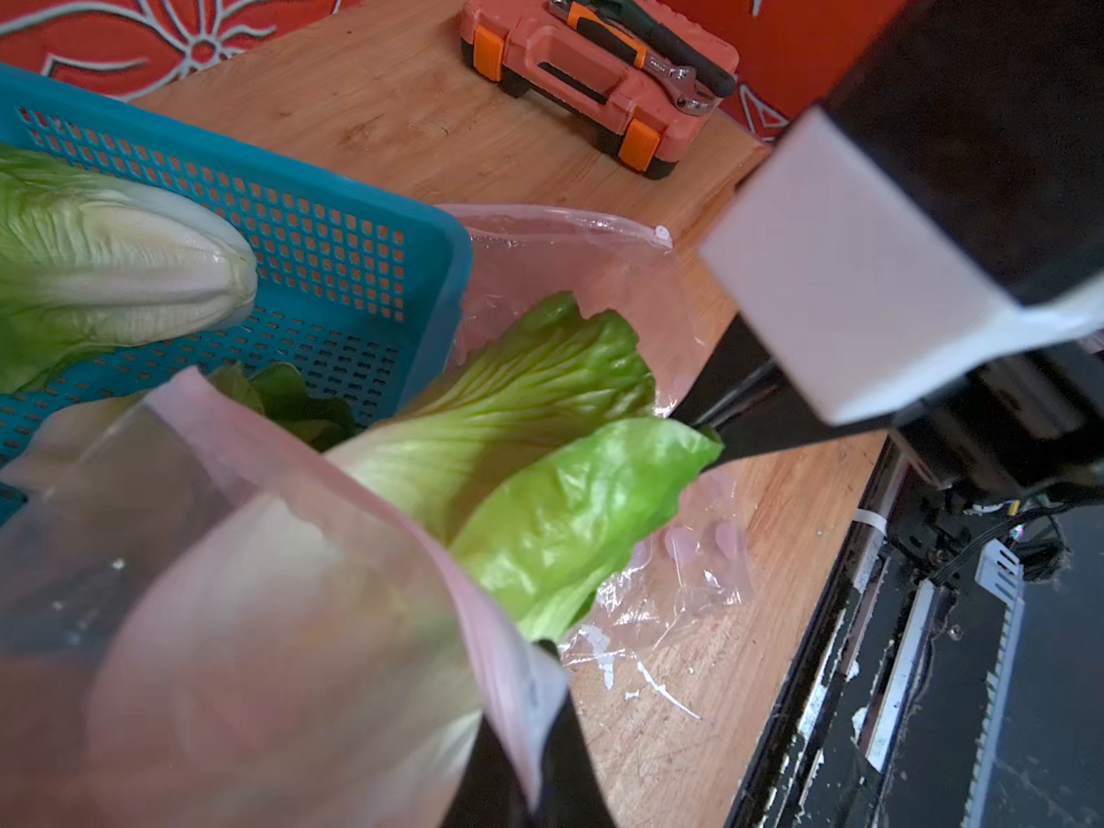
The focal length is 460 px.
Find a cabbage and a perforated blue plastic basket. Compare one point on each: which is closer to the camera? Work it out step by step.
Cabbage: at (32, 263), depth ≈ 26.0 cm
Perforated blue plastic basket: at (363, 257), depth ≈ 32.1 cm
Compare the depths: 26.0 < 32.1
Answer: cabbage
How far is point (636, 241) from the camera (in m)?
0.459
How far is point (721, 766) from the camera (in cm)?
29.9
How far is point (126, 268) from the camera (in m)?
0.274
